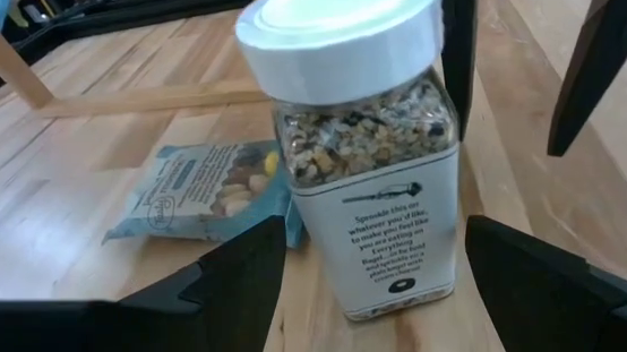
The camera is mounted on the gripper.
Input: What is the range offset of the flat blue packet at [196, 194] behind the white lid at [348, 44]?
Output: by 11.2 centimetres
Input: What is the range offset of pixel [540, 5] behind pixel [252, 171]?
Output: by 11.3 centimetres
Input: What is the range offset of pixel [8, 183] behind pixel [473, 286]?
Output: by 15.0 centimetres
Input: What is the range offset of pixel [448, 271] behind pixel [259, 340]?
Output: by 3.7 centimetres
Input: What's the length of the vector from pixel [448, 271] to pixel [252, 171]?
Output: 10.3 centimetres
